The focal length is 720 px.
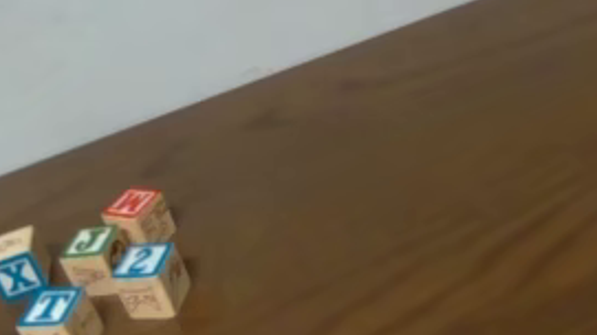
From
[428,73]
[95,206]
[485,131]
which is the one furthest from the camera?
[428,73]

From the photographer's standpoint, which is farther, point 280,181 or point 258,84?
point 258,84

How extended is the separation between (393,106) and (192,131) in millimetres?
161

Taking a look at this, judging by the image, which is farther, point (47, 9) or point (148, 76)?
point (148, 76)

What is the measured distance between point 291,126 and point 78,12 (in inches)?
7.73

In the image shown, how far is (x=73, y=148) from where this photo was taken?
60.6 centimetres

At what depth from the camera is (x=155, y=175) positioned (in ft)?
1.721

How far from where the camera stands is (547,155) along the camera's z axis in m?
0.419

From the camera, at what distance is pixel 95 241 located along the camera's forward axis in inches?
16.05

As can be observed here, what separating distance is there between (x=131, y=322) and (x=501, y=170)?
22.5 centimetres

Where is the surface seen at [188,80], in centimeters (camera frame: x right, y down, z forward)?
(-9.5, -7.4, 60.9)

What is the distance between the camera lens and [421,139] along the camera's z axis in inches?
18.46

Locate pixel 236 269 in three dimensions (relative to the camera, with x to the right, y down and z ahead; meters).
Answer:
(-0.035, 0.058, 0.403)

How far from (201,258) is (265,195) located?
0.217 feet

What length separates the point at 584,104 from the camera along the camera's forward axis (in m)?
0.454

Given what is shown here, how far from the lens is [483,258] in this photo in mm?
360

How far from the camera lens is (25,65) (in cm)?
56.5

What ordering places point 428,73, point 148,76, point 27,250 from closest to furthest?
point 27,250 < point 428,73 < point 148,76

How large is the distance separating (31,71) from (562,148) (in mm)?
401

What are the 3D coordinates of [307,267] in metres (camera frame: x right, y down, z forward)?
(0.004, 0.054, 0.389)

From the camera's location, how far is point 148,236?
0.426 meters

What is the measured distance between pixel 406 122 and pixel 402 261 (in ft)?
0.471

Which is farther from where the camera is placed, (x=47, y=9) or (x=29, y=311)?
(x=47, y=9)
